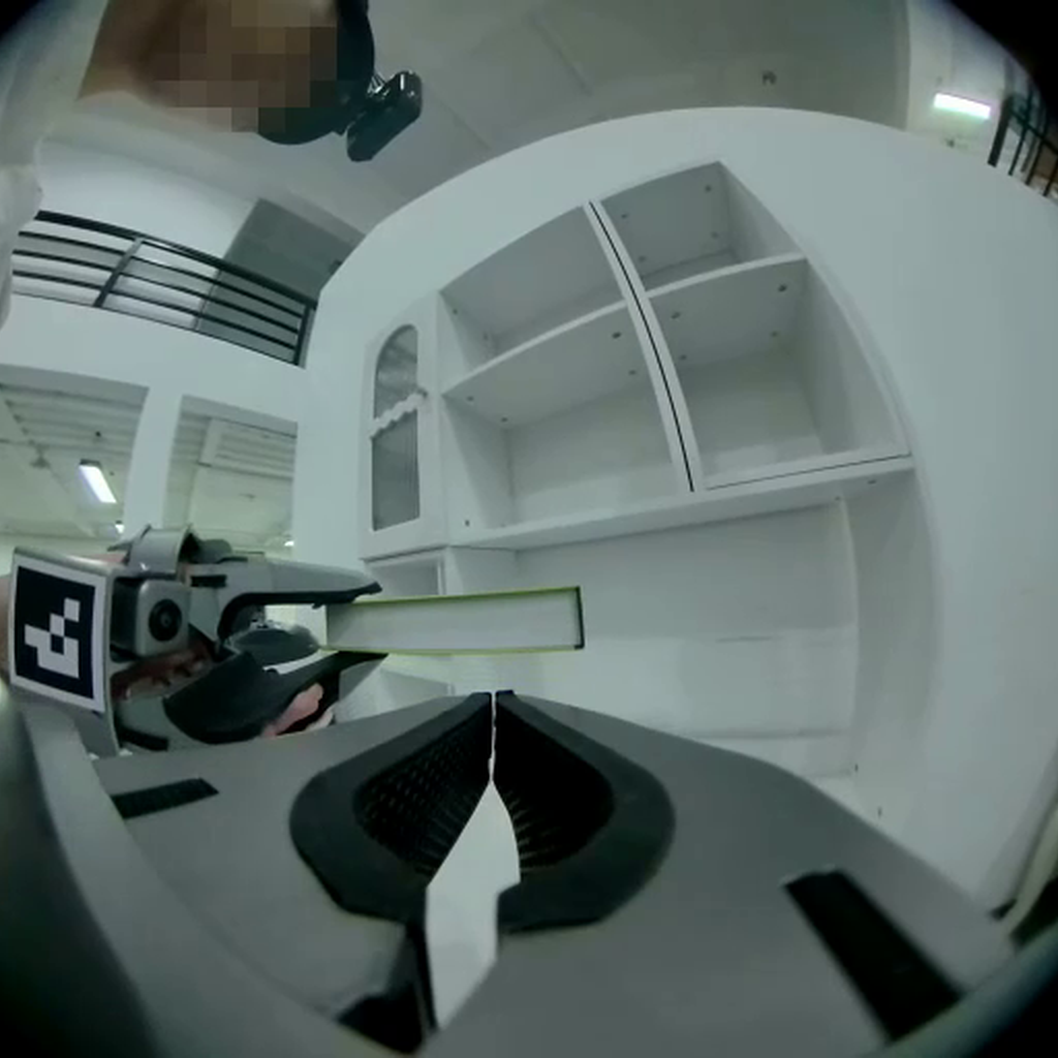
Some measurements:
1. Any idea how wide the book is, in centimeters? A rough figure will do. Number only.
3
